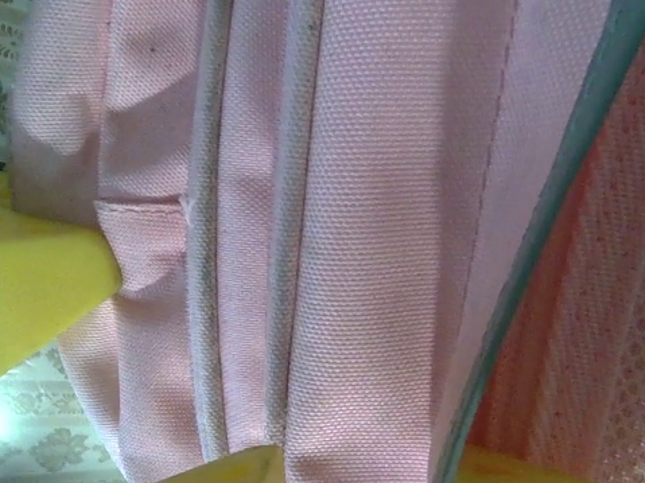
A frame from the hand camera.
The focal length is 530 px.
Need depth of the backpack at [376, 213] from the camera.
Close to 3.2 in.
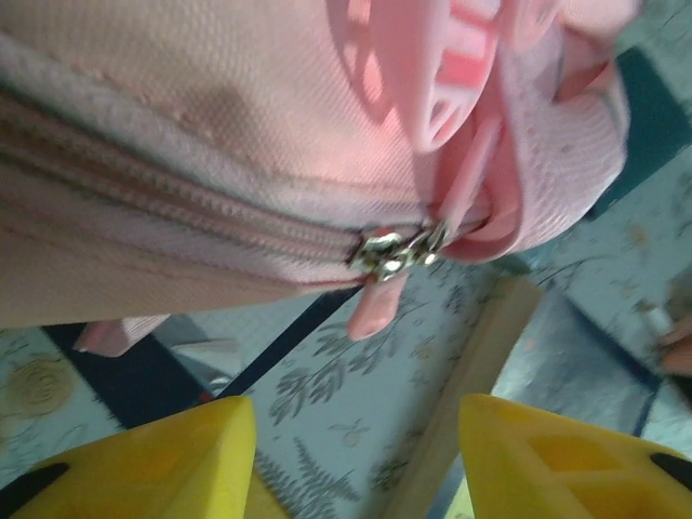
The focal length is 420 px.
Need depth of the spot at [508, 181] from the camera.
Close to 4.0 in.
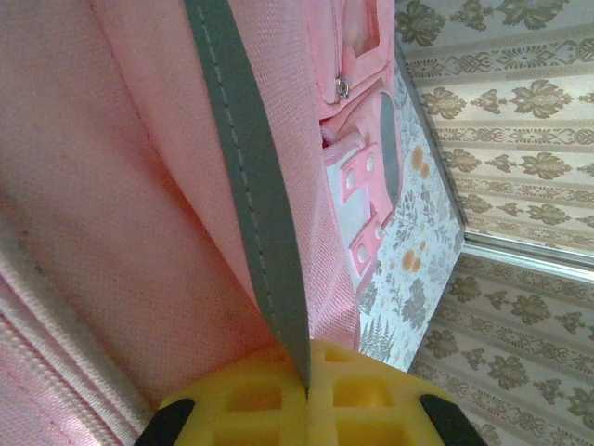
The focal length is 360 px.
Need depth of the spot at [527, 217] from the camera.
Close to 28.4 in.
